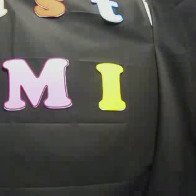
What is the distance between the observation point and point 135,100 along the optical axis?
1.16 m

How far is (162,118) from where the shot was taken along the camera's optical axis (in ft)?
3.70

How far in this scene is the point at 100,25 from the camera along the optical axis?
1272mm

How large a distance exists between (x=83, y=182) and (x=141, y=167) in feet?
1.18

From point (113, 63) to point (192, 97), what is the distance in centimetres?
49.6

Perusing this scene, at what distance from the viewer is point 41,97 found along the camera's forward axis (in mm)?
1003

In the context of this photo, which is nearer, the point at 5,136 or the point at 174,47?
the point at 5,136

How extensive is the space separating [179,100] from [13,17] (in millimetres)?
1119

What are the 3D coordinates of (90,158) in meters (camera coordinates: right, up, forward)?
(-0.030, -0.346, 0.988)

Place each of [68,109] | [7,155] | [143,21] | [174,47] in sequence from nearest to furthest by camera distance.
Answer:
[7,155]
[68,109]
[174,47]
[143,21]

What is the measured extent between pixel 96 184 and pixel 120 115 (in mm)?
440

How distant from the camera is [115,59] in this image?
3.951ft

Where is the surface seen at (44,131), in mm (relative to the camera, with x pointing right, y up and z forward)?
(-256, -187, 952)

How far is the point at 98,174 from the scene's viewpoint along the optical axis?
0.98 m

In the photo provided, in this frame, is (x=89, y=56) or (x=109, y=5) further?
(x=109, y=5)

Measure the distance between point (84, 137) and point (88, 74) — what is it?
1.299 feet

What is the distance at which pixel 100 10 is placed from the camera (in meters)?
1.31

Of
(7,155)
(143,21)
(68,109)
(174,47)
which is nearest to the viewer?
(7,155)

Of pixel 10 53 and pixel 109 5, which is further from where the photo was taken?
pixel 109 5

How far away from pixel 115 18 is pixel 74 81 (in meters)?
0.64

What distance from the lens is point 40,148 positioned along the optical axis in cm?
91.9

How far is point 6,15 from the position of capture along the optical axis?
1.12 meters

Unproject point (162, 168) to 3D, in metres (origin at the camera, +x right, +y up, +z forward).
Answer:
(0.385, -0.421, 1.050)
